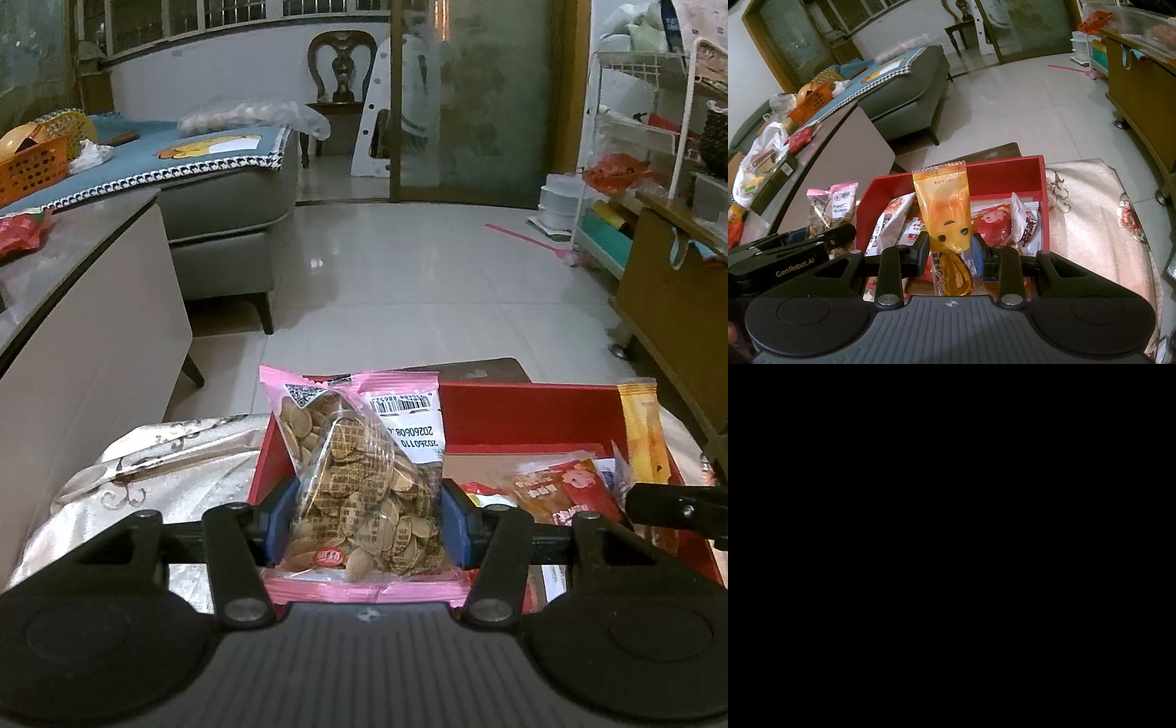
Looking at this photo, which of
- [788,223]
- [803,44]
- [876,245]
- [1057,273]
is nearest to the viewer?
[1057,273]

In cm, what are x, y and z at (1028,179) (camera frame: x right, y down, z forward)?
(10.5, -1.5, 27.2)

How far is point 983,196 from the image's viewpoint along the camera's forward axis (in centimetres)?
32.2

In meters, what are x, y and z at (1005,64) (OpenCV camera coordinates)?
(0.435, -1.001, 1.420)

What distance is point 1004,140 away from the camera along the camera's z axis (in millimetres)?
830

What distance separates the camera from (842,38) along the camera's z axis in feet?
7.290

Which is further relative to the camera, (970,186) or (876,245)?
(970,186)

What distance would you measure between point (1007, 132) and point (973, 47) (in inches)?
79.22

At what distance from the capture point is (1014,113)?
92.9cm

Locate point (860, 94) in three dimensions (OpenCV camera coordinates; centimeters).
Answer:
(-36.7, -38.7, 73.1)

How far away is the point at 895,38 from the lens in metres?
2.360

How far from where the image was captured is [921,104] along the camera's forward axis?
2.667 feet

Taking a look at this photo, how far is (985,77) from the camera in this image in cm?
136.4

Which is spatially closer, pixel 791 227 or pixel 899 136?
pixel 791 227

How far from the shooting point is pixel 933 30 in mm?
2232

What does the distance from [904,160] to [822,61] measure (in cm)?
169.7

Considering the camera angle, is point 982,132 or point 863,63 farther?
point 863,63

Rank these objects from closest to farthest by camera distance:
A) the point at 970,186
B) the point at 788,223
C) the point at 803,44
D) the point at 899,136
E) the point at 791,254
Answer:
the point at 791,254, the point at 970,186, the point at 788,223, the point at 899,136, the point at 803,44

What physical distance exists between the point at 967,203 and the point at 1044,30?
177.2 cm

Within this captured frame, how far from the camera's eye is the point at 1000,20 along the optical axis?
1.225 m

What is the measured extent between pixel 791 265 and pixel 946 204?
118 millimetres

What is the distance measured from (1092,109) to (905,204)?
0.894 meters

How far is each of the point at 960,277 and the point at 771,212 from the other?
49.7 centimetres
